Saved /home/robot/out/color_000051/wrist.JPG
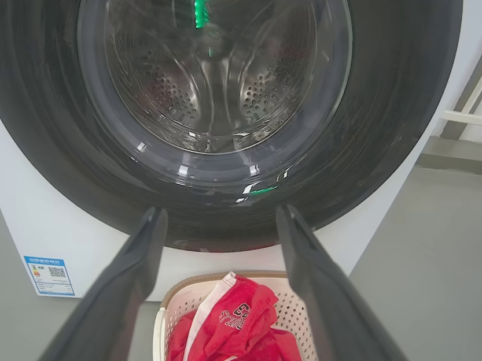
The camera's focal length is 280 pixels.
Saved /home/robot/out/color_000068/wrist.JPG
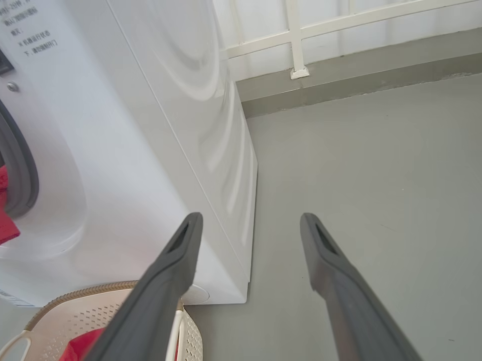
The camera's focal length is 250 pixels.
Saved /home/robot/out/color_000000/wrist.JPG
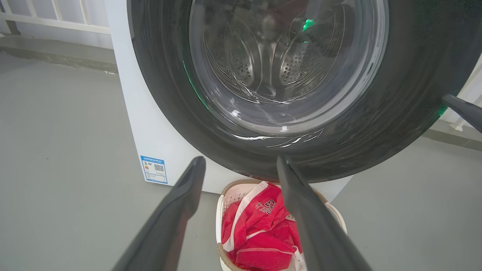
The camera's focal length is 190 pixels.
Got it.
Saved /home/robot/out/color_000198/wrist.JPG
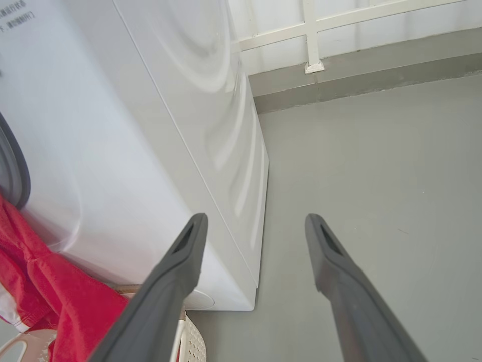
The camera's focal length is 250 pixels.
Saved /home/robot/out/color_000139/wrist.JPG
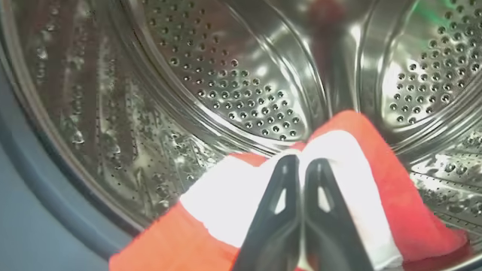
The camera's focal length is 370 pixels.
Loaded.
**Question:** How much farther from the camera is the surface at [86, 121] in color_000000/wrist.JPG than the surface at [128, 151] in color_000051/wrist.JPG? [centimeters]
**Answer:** 43.4 centimeters

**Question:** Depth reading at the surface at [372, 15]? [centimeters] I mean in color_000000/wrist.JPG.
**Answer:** roughly 27.6 centimeters

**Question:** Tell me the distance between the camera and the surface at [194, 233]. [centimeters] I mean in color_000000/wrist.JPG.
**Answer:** roughly 50.2 centimeters

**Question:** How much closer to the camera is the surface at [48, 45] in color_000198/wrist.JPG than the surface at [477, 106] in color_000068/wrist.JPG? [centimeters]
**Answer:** 52.1 centimeters

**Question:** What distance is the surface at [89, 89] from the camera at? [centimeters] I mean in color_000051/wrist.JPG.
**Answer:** roughly 31.0 centimeters

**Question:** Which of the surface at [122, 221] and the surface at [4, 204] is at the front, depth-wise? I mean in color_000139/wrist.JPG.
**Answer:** the surface at [4, 204]

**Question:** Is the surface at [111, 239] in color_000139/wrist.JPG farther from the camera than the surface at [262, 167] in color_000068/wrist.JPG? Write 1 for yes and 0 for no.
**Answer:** 0

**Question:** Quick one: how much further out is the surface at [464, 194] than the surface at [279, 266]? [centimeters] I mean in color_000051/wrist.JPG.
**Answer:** roughly 58.6 centimeters

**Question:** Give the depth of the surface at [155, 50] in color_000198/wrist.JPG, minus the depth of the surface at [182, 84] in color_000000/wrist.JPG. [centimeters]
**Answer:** -13.4 centimeters

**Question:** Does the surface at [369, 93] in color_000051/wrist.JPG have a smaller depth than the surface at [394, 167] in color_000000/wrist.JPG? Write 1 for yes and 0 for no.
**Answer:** 1

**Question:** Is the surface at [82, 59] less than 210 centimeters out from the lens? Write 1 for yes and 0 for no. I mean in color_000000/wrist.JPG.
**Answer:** 1

